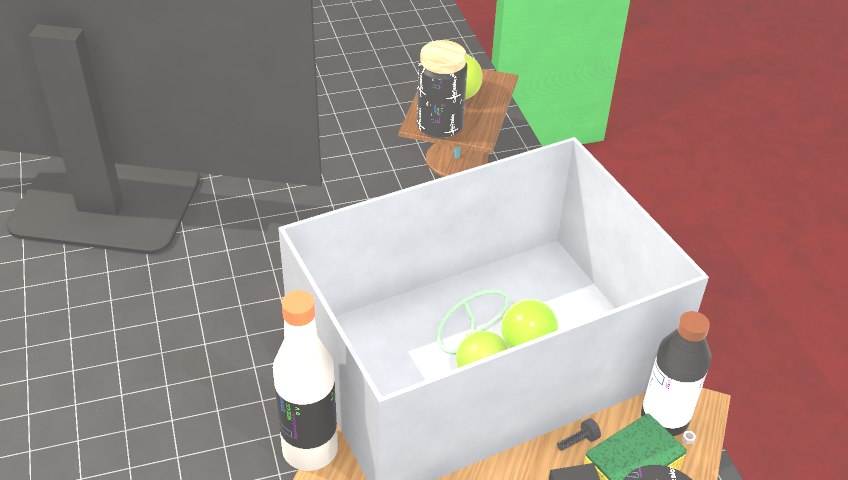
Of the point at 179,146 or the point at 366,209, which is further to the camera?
the point at 179,146

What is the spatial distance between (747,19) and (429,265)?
2617 millimetres

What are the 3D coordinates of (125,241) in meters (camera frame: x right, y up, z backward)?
(-0.384, -0.002, -1.326)

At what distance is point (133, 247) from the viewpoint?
4.330 ft

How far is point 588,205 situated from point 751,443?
1.22m

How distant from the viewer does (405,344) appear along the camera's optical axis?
1221mm

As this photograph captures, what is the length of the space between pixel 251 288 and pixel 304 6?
0.36 metres

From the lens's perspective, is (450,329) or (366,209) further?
(450,329)

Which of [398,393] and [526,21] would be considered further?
[526,21]

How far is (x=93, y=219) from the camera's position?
4.444ft

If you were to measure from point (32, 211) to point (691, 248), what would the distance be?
1.80 meters

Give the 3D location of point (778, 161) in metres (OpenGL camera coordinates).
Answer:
(1.018, 0.225, -2.962)

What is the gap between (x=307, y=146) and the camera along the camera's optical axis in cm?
126.8

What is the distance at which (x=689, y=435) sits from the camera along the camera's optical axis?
1139mm

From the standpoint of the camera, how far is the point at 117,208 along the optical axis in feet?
4.46

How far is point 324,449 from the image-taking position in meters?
1.08

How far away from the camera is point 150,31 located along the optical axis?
46.58 inches
